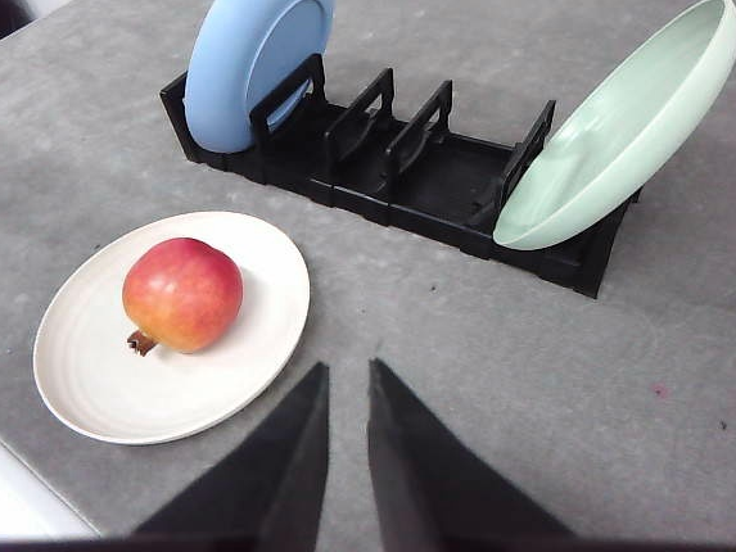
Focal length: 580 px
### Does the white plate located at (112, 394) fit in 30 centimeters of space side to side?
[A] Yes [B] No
A

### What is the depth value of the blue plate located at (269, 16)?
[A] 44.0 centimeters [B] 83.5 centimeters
A

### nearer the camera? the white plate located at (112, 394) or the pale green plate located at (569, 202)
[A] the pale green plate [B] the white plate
A

